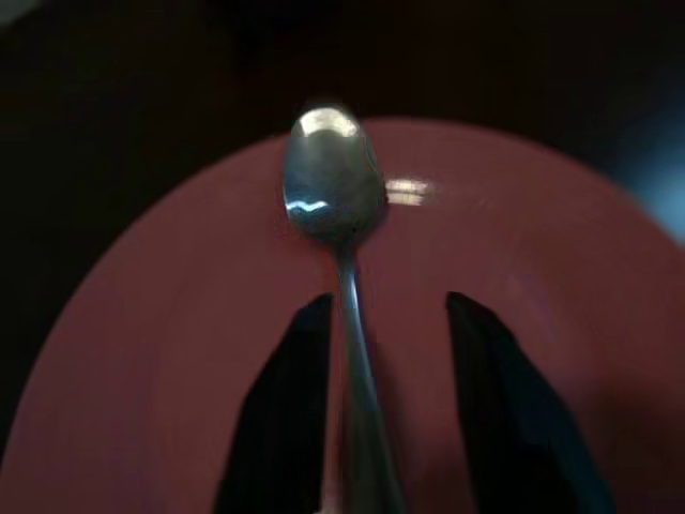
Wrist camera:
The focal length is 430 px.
The spot at x=197, y=275 lies at roughly 14.8 centimetres from the camera.
The spot at x=611, y=331 has a depth from the camera of 11.7 centimetres.
The depth of the spot at x=441, y=161 is 14.9 centimetres.
The spot at x=80, y=349 sits 13.1 centimetres from the camera.
The estimated depth of the spot at x=536, y=376 from the camera is 7.4 centimetres.
